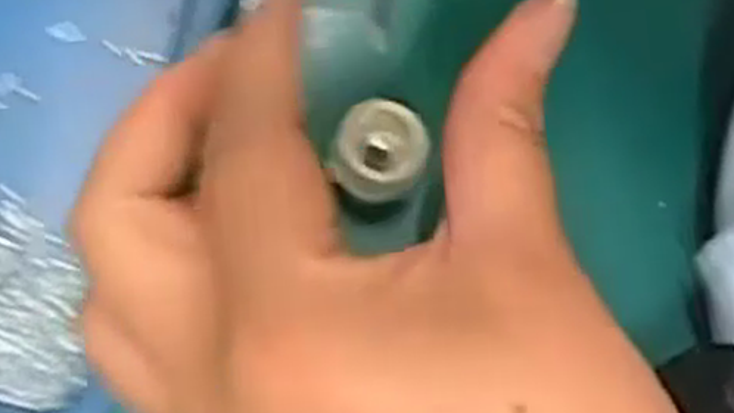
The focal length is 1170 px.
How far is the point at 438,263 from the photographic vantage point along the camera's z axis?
20.4cm

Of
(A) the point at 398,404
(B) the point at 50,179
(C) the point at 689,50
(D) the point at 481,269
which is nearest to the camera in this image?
(A) the point at 398,404

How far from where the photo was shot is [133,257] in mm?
211

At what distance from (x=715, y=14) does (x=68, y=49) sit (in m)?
0.177

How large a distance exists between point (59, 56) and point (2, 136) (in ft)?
0.083

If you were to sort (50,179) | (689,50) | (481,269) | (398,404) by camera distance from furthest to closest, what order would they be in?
(689,50)
(50,179)
(481,269)
(398,404)

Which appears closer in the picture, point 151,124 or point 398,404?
point 398,404

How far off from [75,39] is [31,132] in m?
0.027

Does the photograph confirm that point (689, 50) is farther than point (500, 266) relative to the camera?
Yes

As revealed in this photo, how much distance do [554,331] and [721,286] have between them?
9.2 cm

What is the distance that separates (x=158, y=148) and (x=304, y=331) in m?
0.055

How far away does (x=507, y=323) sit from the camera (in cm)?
20.0

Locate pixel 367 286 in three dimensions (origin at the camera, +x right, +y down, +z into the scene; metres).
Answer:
(0.000, 0.013, 0.192)

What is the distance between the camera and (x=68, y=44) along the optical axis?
0.987ft

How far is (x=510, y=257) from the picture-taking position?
21.1 centimetres

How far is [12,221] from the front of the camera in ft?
0.951

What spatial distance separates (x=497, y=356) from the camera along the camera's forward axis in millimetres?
195

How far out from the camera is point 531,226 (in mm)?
215

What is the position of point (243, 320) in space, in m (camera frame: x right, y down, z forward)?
(-0.020, 0.018, 0.188)

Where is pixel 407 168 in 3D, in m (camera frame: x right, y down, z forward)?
(0.009, -0.009, 0.268)

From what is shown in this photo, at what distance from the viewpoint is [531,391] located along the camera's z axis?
0.194m

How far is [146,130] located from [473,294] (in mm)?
71

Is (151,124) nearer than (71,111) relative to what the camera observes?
Yes
